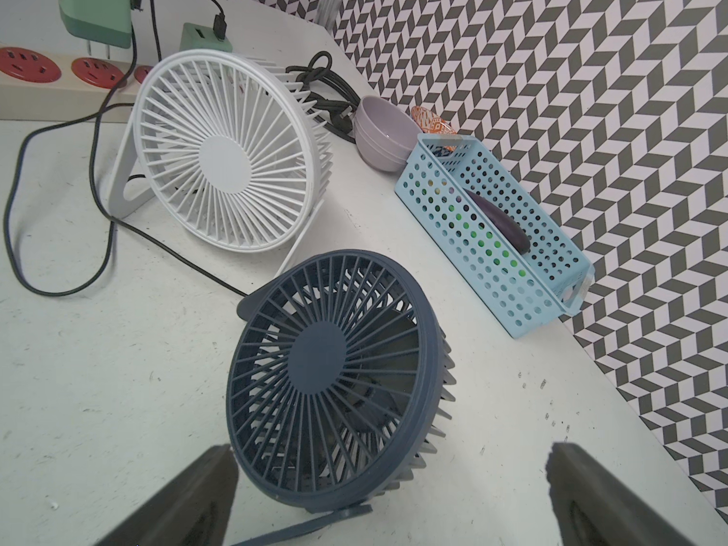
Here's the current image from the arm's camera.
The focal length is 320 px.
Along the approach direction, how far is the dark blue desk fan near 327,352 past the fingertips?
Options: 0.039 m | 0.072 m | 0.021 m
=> 0.072 m
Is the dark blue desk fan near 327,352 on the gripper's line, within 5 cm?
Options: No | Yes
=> Yes
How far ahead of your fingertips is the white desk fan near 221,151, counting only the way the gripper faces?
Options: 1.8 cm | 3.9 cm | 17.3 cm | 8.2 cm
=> 17.3 cm
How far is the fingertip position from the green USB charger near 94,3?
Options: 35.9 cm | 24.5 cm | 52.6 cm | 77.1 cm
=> 35.9 cm
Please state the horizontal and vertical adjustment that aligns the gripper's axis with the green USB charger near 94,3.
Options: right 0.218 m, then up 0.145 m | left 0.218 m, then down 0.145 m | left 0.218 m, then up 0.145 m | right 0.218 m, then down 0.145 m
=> left 0.218 m, then up 0.145 m
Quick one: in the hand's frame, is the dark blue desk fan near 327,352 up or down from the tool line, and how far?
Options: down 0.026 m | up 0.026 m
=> down 0.026 m
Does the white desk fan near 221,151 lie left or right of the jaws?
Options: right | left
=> left
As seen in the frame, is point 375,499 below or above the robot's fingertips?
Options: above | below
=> below
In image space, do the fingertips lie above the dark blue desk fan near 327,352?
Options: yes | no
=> no
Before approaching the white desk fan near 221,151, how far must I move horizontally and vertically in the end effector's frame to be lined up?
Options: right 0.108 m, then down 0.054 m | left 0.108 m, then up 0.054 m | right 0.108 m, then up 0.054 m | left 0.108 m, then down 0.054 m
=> left 0.108 m, then up 0.054 m
